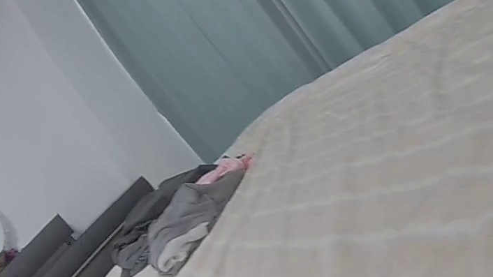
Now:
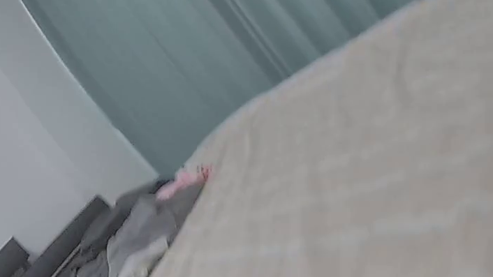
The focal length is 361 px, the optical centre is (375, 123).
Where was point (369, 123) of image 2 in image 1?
[405, 123]
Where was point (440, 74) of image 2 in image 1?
[478, 78]
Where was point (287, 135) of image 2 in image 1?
[326, 130]
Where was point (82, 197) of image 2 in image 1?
[126, 178]
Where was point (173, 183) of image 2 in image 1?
[214, 170]
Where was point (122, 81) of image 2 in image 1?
[167, 69]
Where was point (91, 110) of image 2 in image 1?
[137, 96]
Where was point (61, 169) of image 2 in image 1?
[105, 151]
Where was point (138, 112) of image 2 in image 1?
[182, 99]
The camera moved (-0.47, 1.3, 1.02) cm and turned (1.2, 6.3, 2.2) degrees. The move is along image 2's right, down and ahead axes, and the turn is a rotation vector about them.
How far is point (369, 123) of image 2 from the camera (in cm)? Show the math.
In image 1: (405, 123)
Lens distortion: small
Without the rotation = (405, 123) rotated by (-1.2, -6.3, -2.2) degrees = (365, 130)
Shift in y = 130 - 123 = 7 px, too small to triangulate
Estimated depth: about 58.3 cm
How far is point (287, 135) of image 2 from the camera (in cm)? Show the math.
In image 1: (326, 130)
Lens distortion: small
Without the rotation = (326, 130) rotated by (-1.2, -6.3, -2.2) degrees = (285, 140)
Shift in y = 140 - 135 = 5 px, too small to triangulate
Estimated depth: about 82.3 cm
